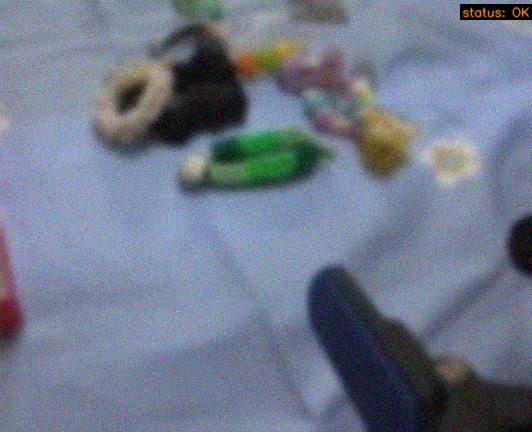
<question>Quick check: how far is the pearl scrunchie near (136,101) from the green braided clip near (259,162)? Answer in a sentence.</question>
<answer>I'd say 88 millimeters.</answer>
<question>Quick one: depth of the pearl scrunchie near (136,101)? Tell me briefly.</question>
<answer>Close to 283 millimeters.</answer>
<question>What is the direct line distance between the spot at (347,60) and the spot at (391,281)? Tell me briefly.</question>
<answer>About 201 millimeters, straight-line.</answer>
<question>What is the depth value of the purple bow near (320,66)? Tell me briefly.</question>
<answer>Roughly 327 millimeters from the viewpoint.</answer>
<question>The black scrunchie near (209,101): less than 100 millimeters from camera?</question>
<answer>No</answer>
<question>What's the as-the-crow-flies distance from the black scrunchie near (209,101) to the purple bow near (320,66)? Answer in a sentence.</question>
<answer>It's about 91 millimeters.</answer>
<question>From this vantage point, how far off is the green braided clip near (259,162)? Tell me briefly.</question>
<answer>273 millimeters.</answer>
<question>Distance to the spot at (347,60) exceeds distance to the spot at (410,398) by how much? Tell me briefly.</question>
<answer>296 millimeters behind.</answer>
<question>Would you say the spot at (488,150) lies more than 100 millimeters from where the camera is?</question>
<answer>Yes</answer>
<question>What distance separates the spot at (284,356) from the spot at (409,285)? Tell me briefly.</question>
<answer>About 84 millimeters apart.</answer>
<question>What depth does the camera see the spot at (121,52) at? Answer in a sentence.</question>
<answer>The spot at (121,52) sits about 328 millimeters away.</answer>
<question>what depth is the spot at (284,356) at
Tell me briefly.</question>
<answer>213 millimeters.</answer>
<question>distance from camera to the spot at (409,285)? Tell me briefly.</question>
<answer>253 millimeters from the camera.</answer>
